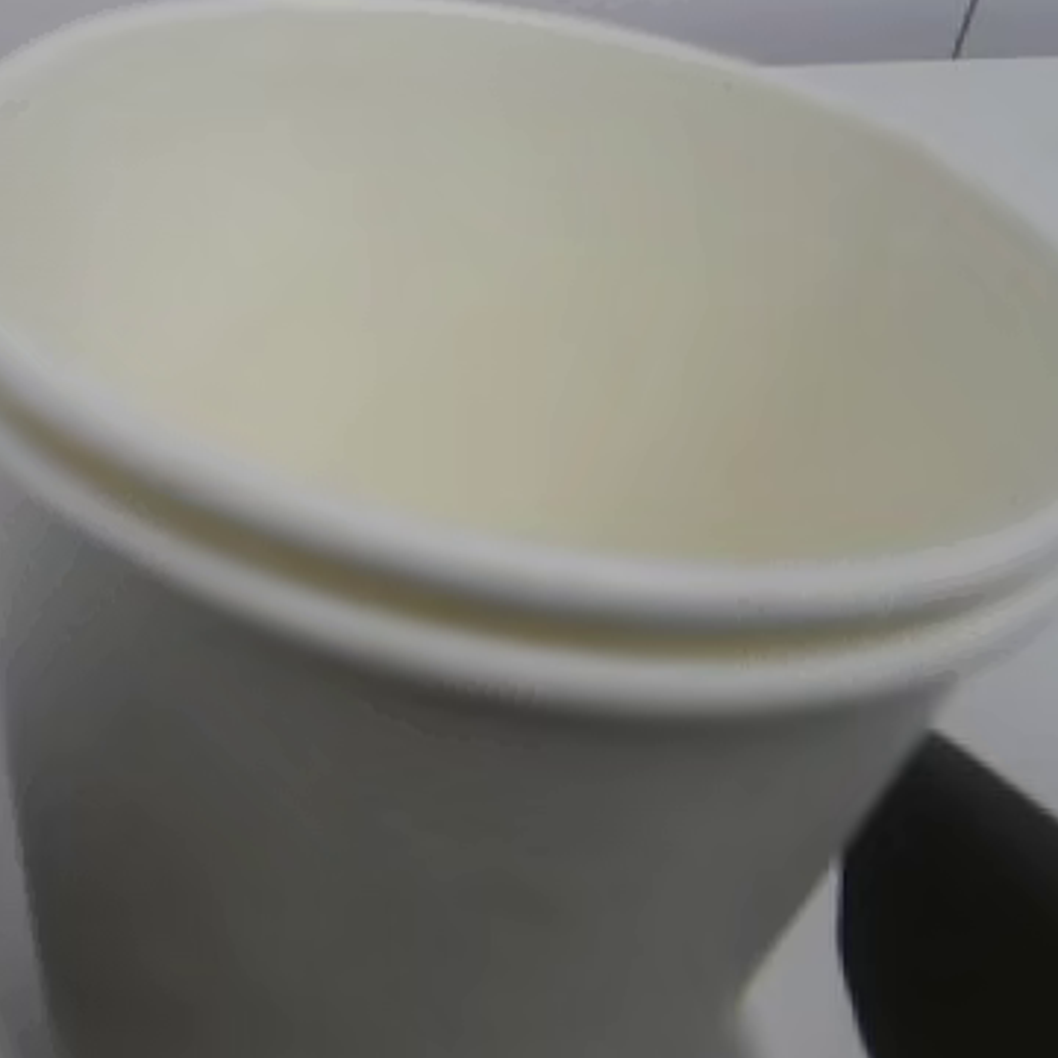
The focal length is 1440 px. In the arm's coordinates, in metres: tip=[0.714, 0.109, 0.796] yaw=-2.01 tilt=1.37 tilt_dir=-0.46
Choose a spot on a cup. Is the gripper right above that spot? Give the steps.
Cup: pixel (524, 439)
Going straight down, the gripper lands at: (351, 965)
Offset right in the image ≈ 0.009 m
Offset up in the image ≈ 0.020 m
Image right, in the arm's axes = (cos(yaw), sin(yaw)) = (cos(-2.01), sin(-2.01)) = (-0.425, -0.905)
Image up, in the arm's axes = (-sin(yaw), cos(yaw)) = (0.905, -0.425)
Move = offset right × image right + offset up × image up = 0.009 × (-0.425, -0.905) + 0.020 × (0.905, -0.425) = (0.014, -0.017) m
Target = tip + move = (0.714, 0.109) + (0.014, -0.017) = (0.728, 0.092) m
Distance to move = √(0.014² + (-0.017)²) = 0.022 m
Lined up (within 0.02 m)? 0.022 ≥ 0.02, so no
